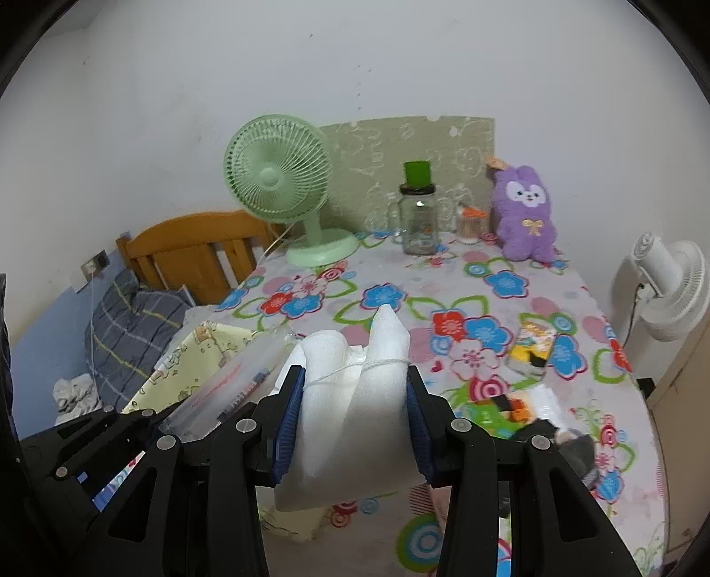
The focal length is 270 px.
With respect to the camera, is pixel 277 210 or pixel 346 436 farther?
pixel 277 210

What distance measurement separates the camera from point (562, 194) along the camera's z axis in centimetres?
48.0

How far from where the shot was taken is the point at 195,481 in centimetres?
6.1

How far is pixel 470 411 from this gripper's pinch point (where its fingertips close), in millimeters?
163

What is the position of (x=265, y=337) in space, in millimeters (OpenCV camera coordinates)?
(-54, 21, 162)

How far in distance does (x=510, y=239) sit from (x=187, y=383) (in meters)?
0.59

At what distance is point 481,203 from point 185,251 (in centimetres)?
97.1

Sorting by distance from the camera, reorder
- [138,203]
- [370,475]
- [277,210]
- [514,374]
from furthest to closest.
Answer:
1. [138,203]
2. [277,210]
3. [514,374]
4. [370,475]

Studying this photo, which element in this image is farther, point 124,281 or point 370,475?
point 124,281

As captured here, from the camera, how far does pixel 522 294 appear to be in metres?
0.39

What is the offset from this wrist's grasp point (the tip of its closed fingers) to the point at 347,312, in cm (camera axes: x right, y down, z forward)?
(-0.9, -2.4, 29.6)

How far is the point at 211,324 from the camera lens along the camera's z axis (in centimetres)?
28.1

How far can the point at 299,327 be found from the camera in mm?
414

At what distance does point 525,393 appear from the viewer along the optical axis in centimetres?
23.1

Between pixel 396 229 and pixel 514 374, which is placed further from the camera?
pixel 396 229

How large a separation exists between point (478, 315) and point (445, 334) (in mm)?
66

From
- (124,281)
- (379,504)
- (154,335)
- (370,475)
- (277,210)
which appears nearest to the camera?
(370,475)

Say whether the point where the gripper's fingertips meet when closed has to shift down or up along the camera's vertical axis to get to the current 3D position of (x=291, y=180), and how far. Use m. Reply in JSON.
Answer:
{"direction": "up", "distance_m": 0.251}

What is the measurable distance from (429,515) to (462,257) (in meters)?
0.46

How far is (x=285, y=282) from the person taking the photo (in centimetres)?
53.9

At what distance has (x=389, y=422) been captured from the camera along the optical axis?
0.09 m

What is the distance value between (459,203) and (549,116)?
0.34 meters

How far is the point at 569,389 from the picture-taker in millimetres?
236

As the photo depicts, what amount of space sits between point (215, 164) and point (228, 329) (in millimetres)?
658

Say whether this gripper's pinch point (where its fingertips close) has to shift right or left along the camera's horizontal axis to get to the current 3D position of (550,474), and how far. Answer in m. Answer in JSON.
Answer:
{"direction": "right", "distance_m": 0.055}

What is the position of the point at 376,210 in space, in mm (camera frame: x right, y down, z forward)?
(59, -236, 656)

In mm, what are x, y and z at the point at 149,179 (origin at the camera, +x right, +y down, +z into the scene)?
(-772, -475, 742)
